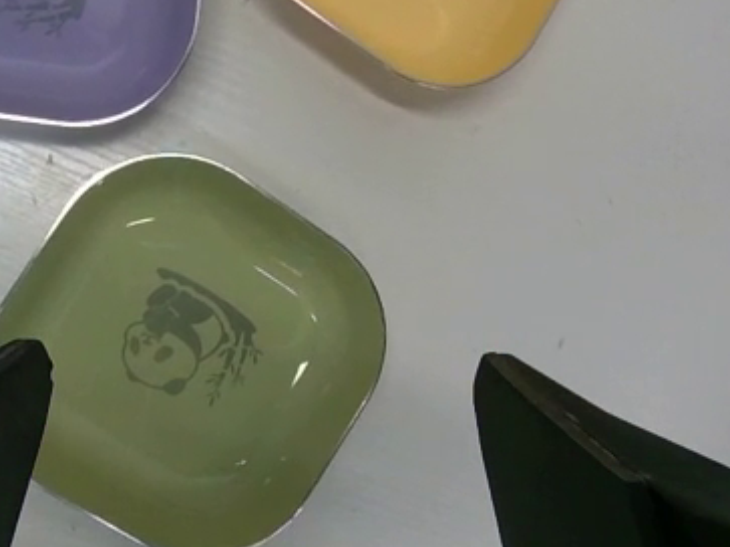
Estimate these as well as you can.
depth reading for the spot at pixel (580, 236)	39.2 centimetres
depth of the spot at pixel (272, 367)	34.6 centimetres
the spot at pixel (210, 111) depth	33.8 centimetres
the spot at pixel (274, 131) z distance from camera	34.7 centimetres
